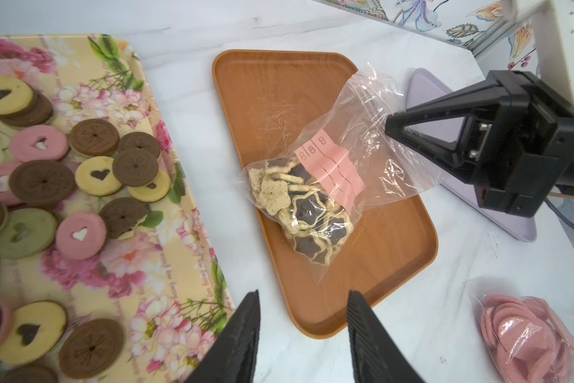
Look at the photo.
camera depth of the smooth lilac tray at (428,88) (centimeters):
43.3
the pink label strip at (324,159) longest visible dimension (centimeters):
6.4
Euclidean distance the floral tray at (152,282) to the pink label strip at (324,159) (centimeters):
16.4
